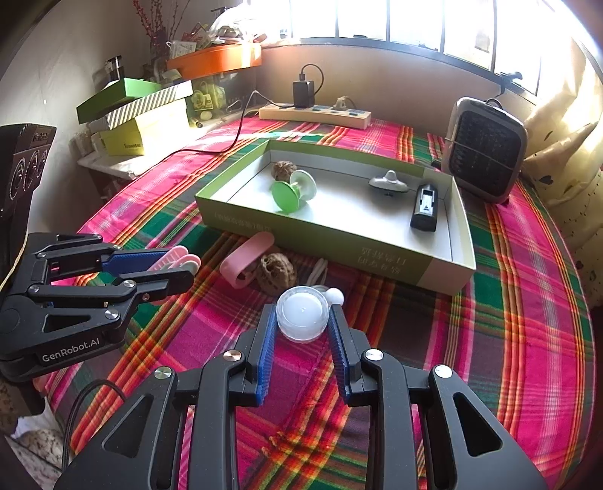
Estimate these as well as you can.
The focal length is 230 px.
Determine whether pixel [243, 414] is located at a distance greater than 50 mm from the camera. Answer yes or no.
yes
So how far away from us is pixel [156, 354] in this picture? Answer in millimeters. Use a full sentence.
The distance from the camera to pixel [156, 354] is 133 mm.
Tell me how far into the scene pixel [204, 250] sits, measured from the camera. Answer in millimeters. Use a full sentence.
Pixel [204, 250] lies at roughly 199 mm from the camera.
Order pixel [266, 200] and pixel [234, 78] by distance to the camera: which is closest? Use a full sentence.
For pixel [266, 200] versus pixel [234, 78], closer to the camera is pixel [266, 200].
